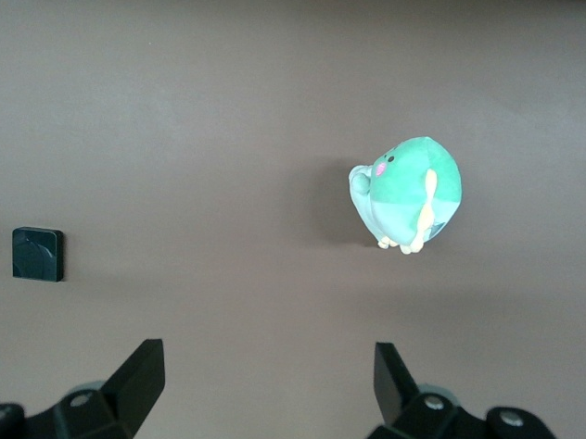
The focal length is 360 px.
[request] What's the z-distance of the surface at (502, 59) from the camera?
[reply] Approx. 53.2 cm.
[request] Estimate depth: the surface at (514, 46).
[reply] Approx. 52.9 cm.
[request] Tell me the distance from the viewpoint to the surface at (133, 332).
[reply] Approx. 60.6 cm.
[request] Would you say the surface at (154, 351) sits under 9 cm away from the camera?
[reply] No.
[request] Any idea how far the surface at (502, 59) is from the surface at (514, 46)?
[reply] Approx. 2.5 cm.
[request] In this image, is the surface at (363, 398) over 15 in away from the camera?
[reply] Yes.
